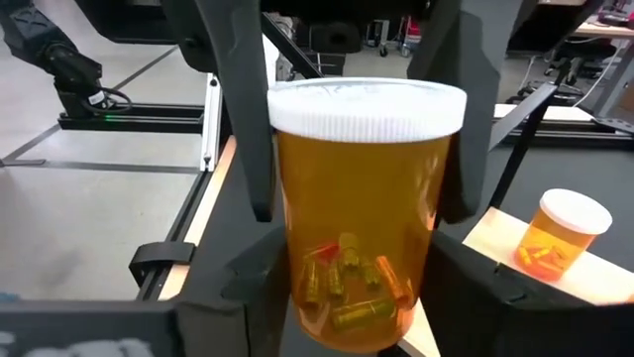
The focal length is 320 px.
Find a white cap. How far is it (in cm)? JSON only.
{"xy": [353, 109], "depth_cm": 6.0}
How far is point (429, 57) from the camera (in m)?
0.10
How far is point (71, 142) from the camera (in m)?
2.24
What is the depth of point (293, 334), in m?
0.27
